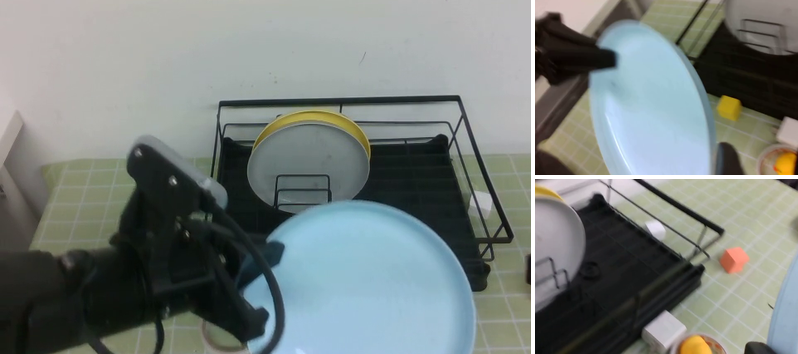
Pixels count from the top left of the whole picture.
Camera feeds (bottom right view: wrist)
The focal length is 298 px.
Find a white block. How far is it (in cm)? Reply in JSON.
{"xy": [663, 330], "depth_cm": 46.1}
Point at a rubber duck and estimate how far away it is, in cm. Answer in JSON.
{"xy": [697, 352], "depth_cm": 44.6}
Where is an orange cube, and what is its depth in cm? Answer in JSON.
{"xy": [734, 259], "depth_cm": 59.6}
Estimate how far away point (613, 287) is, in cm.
52.3
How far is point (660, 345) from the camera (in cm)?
44.8
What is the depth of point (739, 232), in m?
0.714
